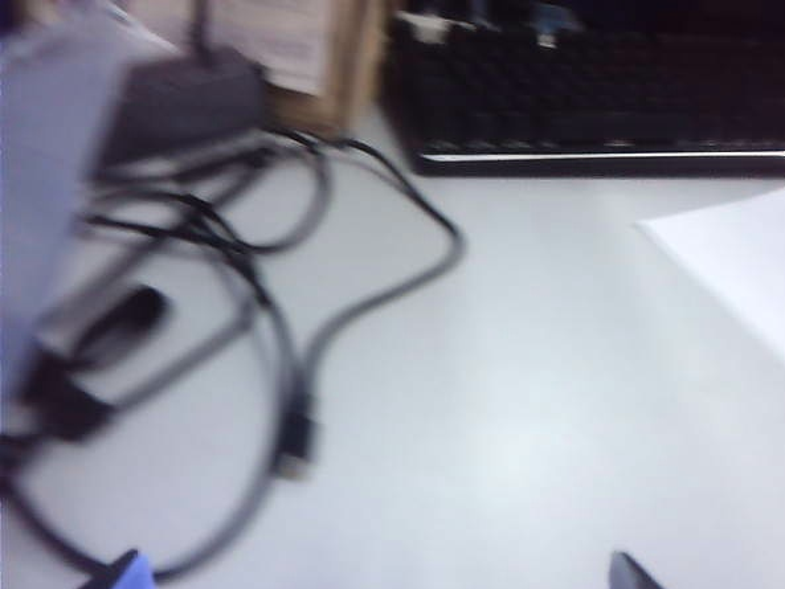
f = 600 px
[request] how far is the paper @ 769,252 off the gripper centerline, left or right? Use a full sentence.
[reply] The lateral shift required before the jaws line up with the paper @ 769,252 is 0.210 m right.
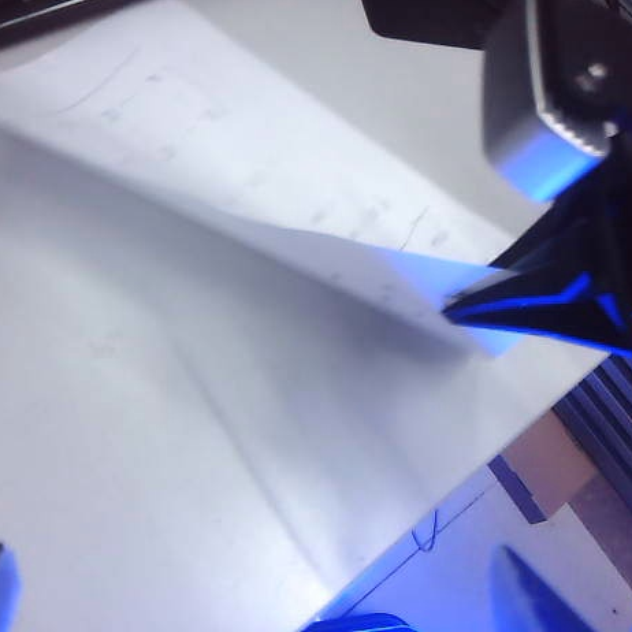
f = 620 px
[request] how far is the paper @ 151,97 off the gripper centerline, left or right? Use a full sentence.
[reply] The lateral shift required before the jaws line up with the paper @ 151,97 is 0.085 m left.
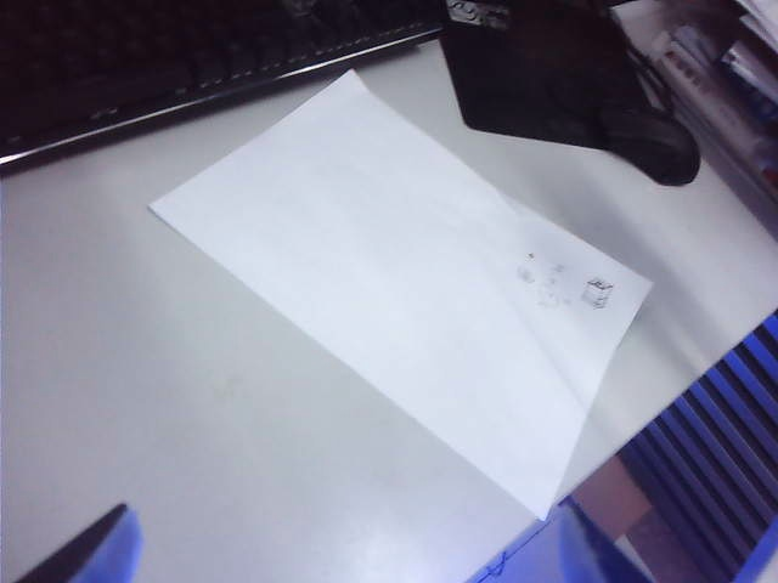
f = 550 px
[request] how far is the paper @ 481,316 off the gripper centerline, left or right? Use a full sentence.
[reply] The lateral shift required before the jaws line up with the paper @ 481,316 is 0.063 m right.
